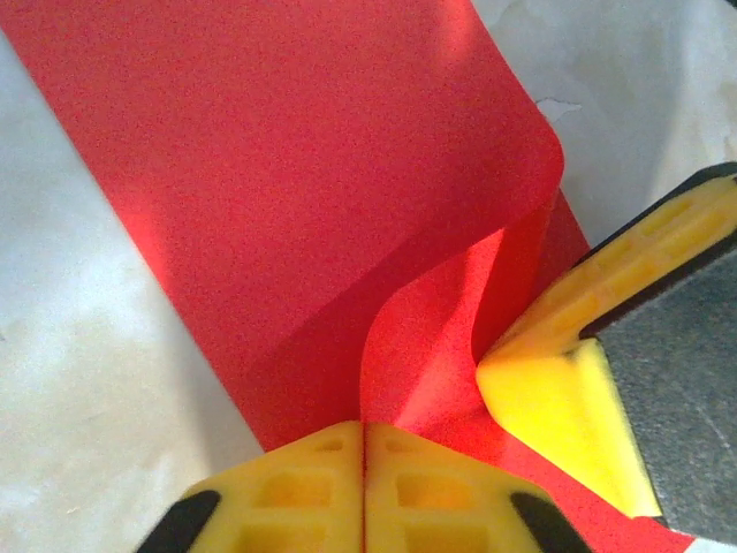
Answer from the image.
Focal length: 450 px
> Tell me the distance from the viewpoint to the spot at (424,37). Measure in inches. Roughly is fine.
4
> Determine whether the spot at (704,31) is located at a distance greater than 12 inches from the camera.
no
> between the spot at (60,133) and the spot at (400,263) which is further from camera
spot at (400,263)
> How much is the distance from the spot at (424,37) to the spot at (82,278)? Measure in inches. Roughly is fine.
4
> Can you tell how far the spot at (447,204) is from the camera? Measure in inches. Roughly is fine.
4
